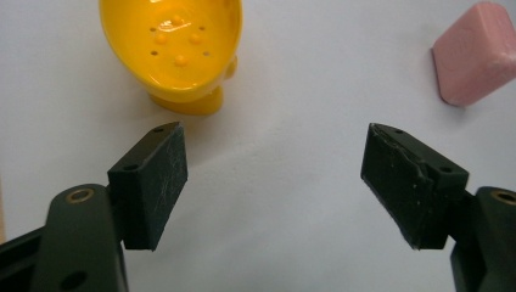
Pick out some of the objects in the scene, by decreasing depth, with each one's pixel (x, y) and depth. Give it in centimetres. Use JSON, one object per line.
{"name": "pink soap bar", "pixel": [476, 56], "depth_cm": 20.3}
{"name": "yellow plastic soap dish", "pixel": [181, 51], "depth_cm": 16.5}

